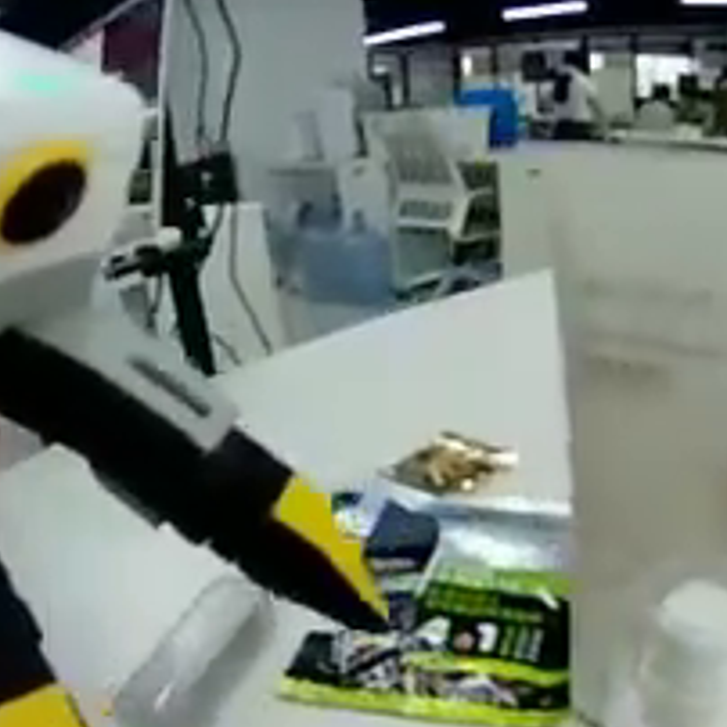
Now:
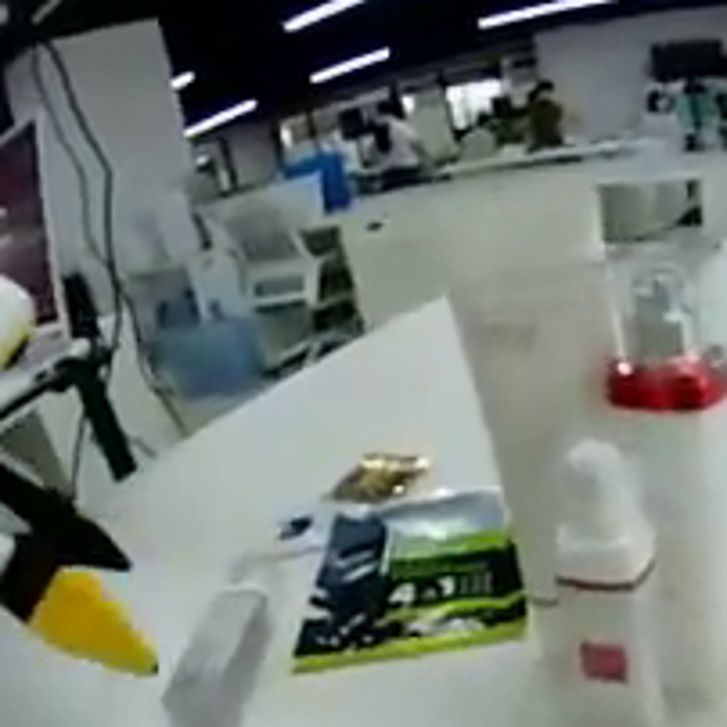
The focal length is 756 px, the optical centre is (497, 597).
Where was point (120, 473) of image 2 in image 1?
[202, 372]
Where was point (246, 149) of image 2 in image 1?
[424, 69]
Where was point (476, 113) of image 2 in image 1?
[659, 85]
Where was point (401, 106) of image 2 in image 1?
[587, 61]
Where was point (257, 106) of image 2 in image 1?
[443, 29]
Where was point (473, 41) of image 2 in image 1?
[672, 14]
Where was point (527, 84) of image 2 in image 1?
[716, 69]
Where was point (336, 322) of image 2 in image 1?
[474, 259]
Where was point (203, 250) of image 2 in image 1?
[357, 157]
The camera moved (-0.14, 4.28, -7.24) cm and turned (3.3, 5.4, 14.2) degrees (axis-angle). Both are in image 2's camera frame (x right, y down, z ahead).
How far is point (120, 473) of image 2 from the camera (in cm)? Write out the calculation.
Match in image 1: (202, 372)
Lens distortion: too large to triangulate
Estimated depth ~ 83.1 cm
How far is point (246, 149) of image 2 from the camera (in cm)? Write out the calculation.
Match in image 1: (424, 69)
Lens distortion: too large to triangulate
Estimated depth ~ 460.5 cm
